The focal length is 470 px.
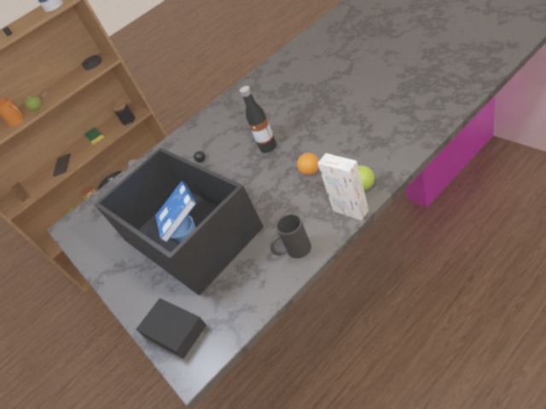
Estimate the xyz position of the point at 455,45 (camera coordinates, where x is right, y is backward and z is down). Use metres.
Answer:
(0.630, -1.616, -0.550)

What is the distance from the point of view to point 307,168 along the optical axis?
1.357 m

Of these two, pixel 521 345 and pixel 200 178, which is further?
pixel 521 345

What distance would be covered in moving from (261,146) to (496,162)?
57.48 inches

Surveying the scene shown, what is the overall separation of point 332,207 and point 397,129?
358mm

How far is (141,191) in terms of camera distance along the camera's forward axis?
1422 mm

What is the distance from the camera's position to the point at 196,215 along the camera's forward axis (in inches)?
56.17

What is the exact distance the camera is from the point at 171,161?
141.6cm

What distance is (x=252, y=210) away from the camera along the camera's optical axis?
1.254 metres

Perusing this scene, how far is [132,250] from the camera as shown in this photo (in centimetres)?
141.3

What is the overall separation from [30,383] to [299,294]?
1.872 m

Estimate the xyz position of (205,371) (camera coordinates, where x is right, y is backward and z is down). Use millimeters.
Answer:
(-154, -1065, 380)

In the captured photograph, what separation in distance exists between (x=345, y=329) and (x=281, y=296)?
978 millimetres

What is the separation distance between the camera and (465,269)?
2.034 m

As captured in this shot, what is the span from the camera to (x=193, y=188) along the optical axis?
1467 mm

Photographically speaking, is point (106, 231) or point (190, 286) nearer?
point (190, 286)

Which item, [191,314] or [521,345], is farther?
[521,345]
